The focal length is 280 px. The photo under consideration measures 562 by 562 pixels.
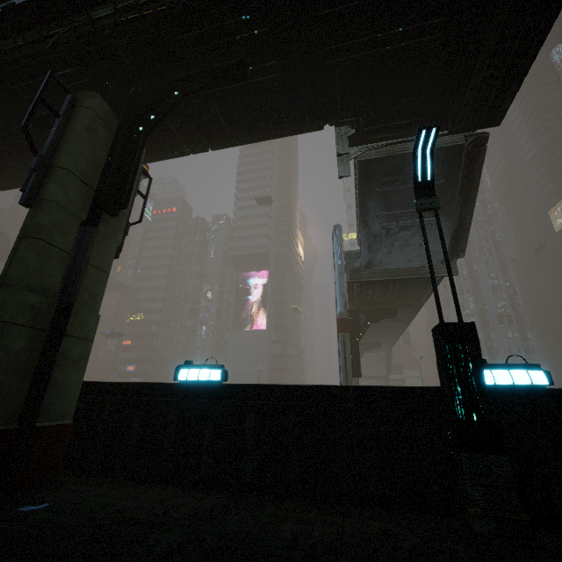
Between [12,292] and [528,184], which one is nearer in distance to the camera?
[12,292]

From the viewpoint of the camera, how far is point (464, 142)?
11.3m

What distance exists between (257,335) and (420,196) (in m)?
58.1

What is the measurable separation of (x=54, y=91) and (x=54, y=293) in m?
7.98

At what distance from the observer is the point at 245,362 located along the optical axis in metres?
60.5

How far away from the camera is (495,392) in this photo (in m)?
5.14

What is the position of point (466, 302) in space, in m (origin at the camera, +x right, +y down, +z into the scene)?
(37.82, 4.38, 57.22)

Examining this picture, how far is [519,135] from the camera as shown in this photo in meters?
78.2

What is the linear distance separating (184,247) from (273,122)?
71.1 m

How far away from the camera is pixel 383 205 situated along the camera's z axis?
13266 mm

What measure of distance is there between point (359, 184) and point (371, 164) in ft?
3.14

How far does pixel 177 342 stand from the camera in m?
66.5

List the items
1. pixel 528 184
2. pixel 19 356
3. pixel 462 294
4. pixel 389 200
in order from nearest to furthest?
pixel 19 356, pixel 389 200, pixel 462 294, pixel 528 184

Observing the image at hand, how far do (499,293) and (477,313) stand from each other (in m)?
6.03

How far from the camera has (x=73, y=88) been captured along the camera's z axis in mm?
9344

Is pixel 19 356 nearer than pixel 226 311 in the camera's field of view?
Yes

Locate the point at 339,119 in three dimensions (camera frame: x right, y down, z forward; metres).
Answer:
(2.16, -5.95, 10.38)

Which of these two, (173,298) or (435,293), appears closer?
(435,293)

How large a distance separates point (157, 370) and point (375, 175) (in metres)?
66.0

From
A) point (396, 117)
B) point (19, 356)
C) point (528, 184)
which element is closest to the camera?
point (19, 356)

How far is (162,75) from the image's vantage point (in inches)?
335

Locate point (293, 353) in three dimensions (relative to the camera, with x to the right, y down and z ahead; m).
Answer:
(3.07, 17.47, 67.75)

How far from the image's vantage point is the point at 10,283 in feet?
17.7
